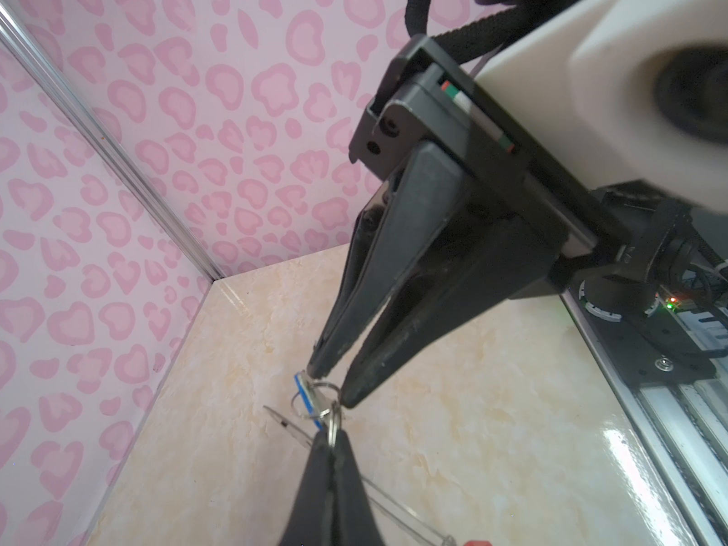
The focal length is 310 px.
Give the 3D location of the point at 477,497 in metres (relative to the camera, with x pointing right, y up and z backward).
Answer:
(0.112, -0.212, -0.324)

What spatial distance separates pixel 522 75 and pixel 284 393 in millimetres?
480

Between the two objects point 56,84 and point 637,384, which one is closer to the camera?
point 637,384

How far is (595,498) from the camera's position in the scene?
0.991ft

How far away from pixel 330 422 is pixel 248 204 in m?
0.683

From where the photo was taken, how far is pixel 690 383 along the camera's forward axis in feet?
1.108

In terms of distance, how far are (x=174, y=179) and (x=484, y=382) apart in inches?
27.94

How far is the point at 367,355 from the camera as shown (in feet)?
0.358

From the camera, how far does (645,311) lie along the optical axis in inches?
14.91

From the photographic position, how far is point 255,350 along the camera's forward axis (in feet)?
1.835

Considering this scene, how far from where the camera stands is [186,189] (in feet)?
2.185

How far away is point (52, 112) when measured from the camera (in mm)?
501

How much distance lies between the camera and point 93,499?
44.9 centimetres

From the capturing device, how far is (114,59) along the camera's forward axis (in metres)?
0.501

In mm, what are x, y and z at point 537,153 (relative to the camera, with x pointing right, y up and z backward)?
(56, 36, -107)

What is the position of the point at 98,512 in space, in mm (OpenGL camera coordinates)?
(-419, -354, -433)

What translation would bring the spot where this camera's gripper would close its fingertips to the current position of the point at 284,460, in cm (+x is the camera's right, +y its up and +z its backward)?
(-9.8, -18.6, -30.9)

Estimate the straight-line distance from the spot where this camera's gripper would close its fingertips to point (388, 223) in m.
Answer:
0.068

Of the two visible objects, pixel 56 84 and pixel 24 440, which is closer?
pixel 24 440

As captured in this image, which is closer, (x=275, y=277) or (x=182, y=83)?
(x=182, y=83)

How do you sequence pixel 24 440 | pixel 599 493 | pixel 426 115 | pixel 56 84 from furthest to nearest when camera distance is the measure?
1. pixel 56 84
2. pixel 24 440
3. pixel 599 493
4. pixel 426 115

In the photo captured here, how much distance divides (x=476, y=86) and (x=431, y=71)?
1.6cm

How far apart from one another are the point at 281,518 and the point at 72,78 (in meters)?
0.783

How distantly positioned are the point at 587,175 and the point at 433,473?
1.106 ft

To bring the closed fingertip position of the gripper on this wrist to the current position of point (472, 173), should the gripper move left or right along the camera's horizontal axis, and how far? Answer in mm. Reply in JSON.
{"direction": "right", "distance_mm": 45}

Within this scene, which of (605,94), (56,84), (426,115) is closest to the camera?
(605,94)

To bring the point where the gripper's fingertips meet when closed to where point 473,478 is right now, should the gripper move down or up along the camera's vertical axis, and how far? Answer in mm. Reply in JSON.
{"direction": "down", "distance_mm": 150}
